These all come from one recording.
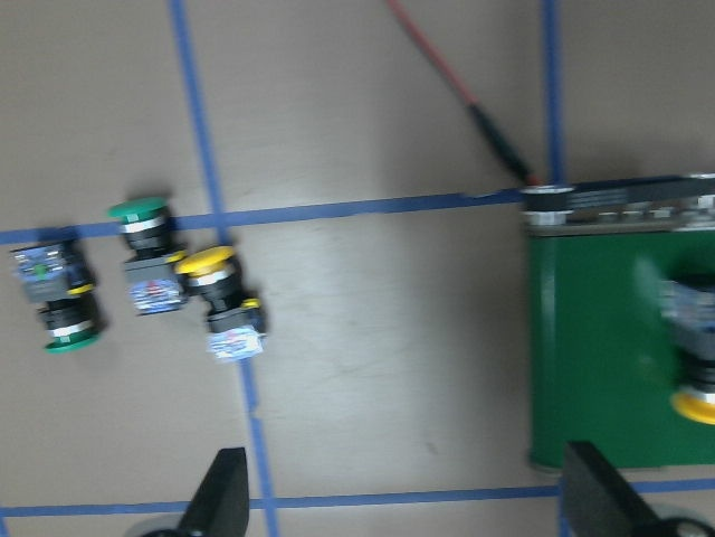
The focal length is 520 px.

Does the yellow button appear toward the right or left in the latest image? Left.
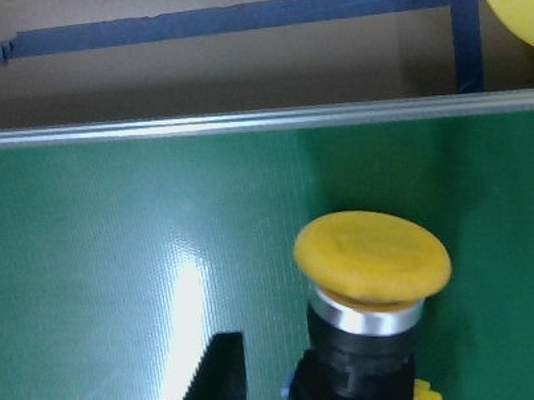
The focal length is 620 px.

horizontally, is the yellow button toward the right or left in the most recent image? Right.
